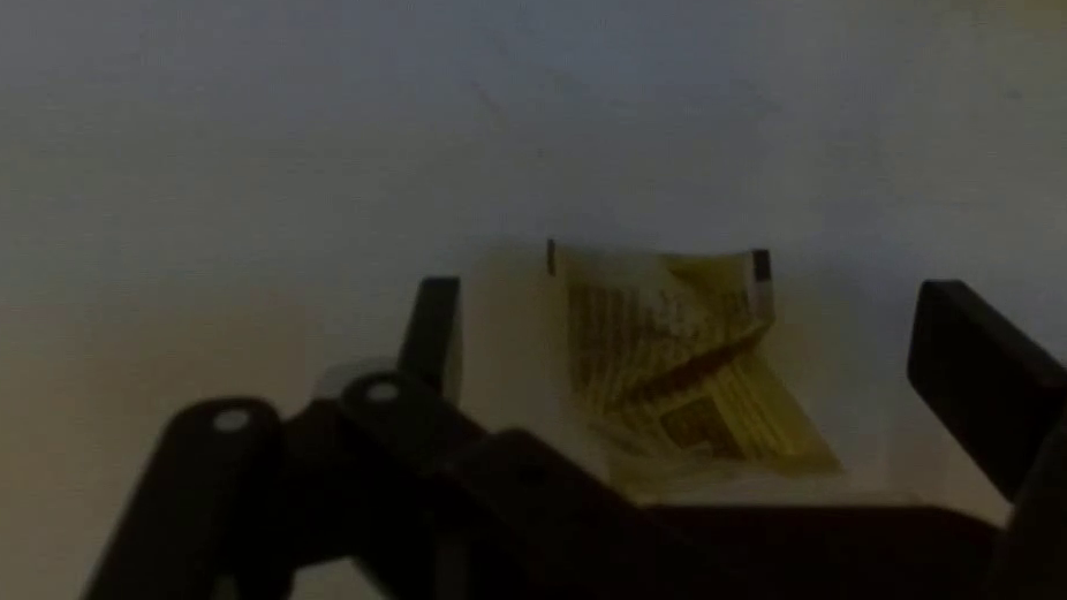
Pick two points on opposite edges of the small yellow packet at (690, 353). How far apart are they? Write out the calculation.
True size ≈ 4.4 cm
Opposite edges: (673, 256), (714, 480)
Size in pixels = √((714 − 673)² + (480 − 256)²) = 228 px
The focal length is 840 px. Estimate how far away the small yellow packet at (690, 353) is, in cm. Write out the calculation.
Depth = focal length × true size / size in pixels = 840 × 4.4 / 228 = 16.2 cm
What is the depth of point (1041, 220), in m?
0.16
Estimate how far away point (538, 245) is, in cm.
17.0
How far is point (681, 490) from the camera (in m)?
0.17
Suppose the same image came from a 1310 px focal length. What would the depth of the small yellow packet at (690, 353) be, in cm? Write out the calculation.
Depth = focal length × true size / size in pixels = 1310 × 4.4 / 228 = 25.3 cm
